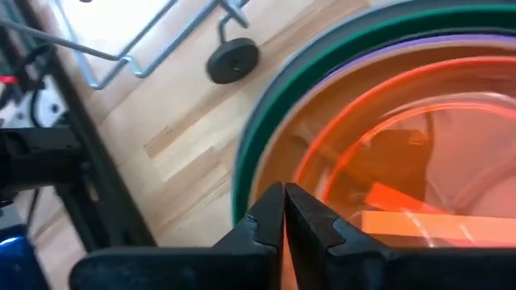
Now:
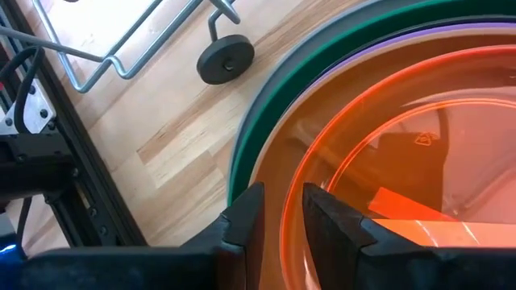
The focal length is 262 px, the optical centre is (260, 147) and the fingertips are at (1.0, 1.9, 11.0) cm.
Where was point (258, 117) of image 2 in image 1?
[263, 115]
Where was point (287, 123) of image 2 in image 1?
[292, 122]
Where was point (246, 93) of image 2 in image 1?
[251, 93]
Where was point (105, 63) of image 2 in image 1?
[121, 62]
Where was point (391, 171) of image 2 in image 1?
[385, 167]
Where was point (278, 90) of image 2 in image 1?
[283, 91]
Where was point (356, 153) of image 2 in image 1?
[354, 151]
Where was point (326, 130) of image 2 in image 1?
[327, 128]
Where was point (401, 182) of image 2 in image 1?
[395, 178]
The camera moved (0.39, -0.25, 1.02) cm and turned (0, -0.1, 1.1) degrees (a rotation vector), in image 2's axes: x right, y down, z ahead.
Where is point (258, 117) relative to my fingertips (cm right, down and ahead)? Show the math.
Same point in image 1: (263, 115)
Lens distortion: small
With the camera's turn undone = (263, 115) rotated by (0, 0.1, -1.1) degrees = (263, 115)
Parallax in x = 263 - 258 = 5 px, too small to triangulate
Depth ~ 16.5 cm
Right of the camera = (x - centre x) * depth / focal length = (258 - 260) * 16.5 / 262 = -0.1 cm
Down from the camera = (y - centre y) * depth / focal length = (117 - 147) * 16.5 / 262 = -1.9 cm
Offset = (right, down, depth) - fingertips = (-0.1, -1.9, 16.5) - (1.0, 1.9, 11.0) = (-1.1, -3.8, 5.5) cm
If I closed now, would that point be between the fingertips? no
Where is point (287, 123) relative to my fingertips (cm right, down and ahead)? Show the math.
Same point in image 1: (292, 122)
Lens distortion: small
With the camera's turn undone = (292, 122) rotated by (0, 0.1, -1.1) degrees = (292, 121)
Parallax in x = 292 - 287 = 5 px, too small to triangulate
Depth ~ 12.3 cm
Right of the camera = (x - centre x) * depth / focal length = (287 - 260) * 12.3 / 262 = 1.3 cm
Down from the camera = (y - centre y) * depth / focal length = (123 - 147) * 12.3 / 262 = -1.1 cm
Offset = (right, down, depth) - fingertips = (1.3, -1.1, 12.3) - (1.0, 1.9, 11.0) = (0.3, -3.0, 1.3) cm
If I closed now, would that point be between the fingertips? no
